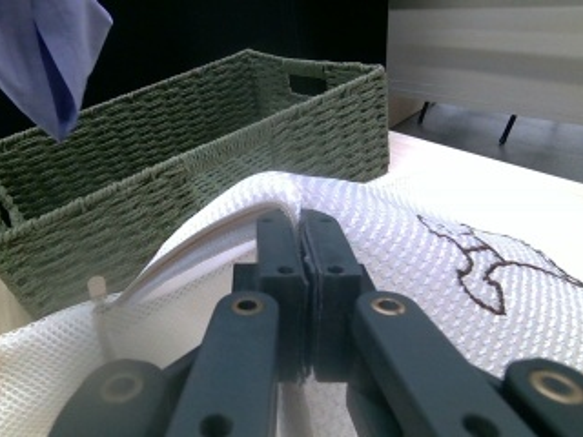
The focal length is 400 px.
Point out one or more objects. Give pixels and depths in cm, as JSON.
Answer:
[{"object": "hanging garment", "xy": [10, 46], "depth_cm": 24.9}, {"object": "basket", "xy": [173, 172], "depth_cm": 30.1}]

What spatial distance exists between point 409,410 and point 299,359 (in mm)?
34

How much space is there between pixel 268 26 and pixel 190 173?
89.9cm

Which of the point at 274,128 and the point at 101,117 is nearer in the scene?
the point at 274,128

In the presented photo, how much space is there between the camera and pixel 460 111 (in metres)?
2.04

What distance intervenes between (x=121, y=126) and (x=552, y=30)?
126.7cm

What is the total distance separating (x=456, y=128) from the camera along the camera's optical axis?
75.60 inches

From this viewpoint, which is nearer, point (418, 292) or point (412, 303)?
point (412, 303)

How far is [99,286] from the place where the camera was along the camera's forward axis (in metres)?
0.29

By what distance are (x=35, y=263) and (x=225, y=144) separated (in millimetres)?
166

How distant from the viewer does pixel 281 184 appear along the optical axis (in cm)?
15.9

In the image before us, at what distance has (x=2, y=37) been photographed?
0.24 meters

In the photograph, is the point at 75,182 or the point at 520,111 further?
the point at 520,111

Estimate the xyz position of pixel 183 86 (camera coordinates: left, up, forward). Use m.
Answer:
(0.149, 0.181, 0.531)

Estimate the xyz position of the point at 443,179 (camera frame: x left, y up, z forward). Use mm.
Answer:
(-158, 41, 429)

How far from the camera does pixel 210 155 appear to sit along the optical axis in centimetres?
31.6

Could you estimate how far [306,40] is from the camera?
116.6 centimetres

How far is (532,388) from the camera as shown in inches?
2.23
